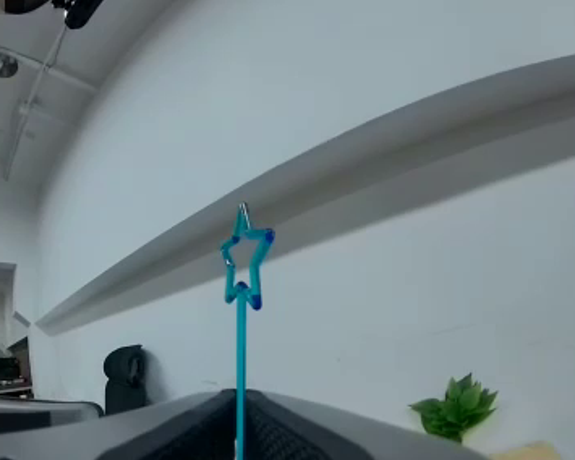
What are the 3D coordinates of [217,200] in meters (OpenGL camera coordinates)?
(-0.184, 0.084, -0.641)

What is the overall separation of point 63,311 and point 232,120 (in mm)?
1949

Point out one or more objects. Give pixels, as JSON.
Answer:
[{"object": "star stick", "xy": [240, 345]}]

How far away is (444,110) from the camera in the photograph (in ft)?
1.664

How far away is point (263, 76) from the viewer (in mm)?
680

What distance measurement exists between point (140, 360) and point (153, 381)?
115 mm

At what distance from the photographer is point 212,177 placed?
666 millimetres

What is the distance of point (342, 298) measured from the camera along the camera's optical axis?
60.2 centimetres

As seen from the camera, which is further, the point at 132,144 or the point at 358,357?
the point at 132,144

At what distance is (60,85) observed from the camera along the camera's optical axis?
142.3 centimetres

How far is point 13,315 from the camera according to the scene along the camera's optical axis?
1543 millimetres

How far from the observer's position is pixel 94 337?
1.141 meters

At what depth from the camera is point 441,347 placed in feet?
1.572

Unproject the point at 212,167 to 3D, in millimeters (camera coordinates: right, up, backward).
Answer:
(-207, 183, -678)

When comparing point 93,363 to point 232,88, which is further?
point 93,363

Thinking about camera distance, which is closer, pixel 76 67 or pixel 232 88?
pixel 232 88

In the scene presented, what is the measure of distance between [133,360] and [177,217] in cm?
63.9

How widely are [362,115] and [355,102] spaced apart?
0.040 metres
